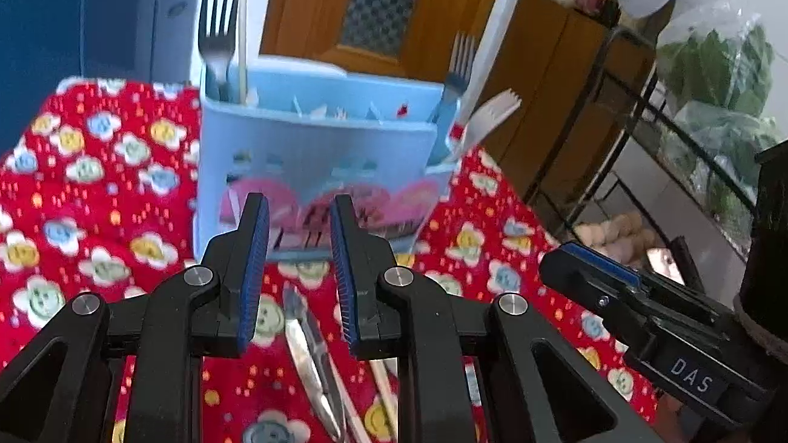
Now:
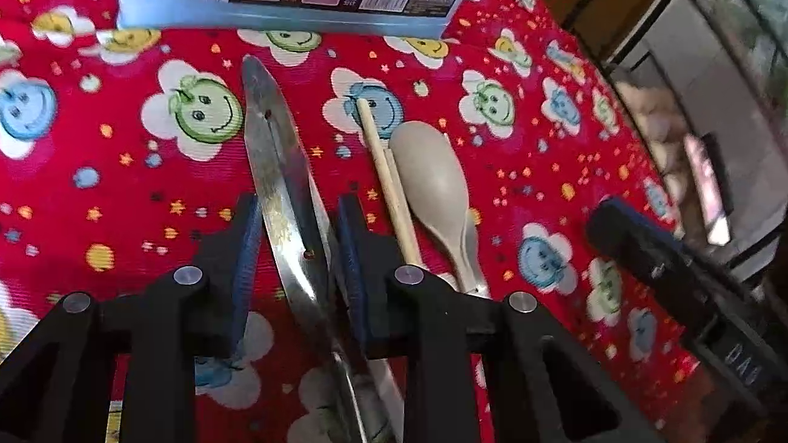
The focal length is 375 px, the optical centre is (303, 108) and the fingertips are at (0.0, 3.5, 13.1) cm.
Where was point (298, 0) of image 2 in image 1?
[315, 246]
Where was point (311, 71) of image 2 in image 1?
[324, 289]
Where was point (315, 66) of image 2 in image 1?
[327, 286]
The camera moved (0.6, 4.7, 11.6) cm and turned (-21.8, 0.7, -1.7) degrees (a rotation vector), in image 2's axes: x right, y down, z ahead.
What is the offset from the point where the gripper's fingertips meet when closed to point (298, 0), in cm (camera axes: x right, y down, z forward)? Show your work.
Same point in image 1: (315, 246)
Lens distortion: too large to triangulate
Depth ~ 16.8 cm
Right of the camera ~ -0.2 cm
Down from the camera ~ -5.0 cm
From the fingertips = (right, down, depth) - fingertips = (-0.2, -5.0, 16.8) - (0.0, 3.5, 13.1) = (-0.2, -8.5, 3.7) cm
If I closed now, would that point be between the fingertips? no
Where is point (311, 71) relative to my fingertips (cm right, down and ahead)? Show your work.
Same point in image 1: (324, 289)
Lens distortion: too large to triangulate
Depth ~ 16.3 cm
Right of the camera = (x - centre x) * depth / focal length = (311 - 303) * 16.3 / 375 = 0.3 cm
Down from the camera = (y - centre y) * depth / focal length = (71 - 108) * 16.3 / 375 = -1.6 cm
From the fingertips = (right, down, depth) - fingertips = (0.3, -1.6, 16.3) - (0.0, 3.5, 13.1) = (0.3, -5.1, 3.2) cm
If I closed now, would that point be between the fingertips? no
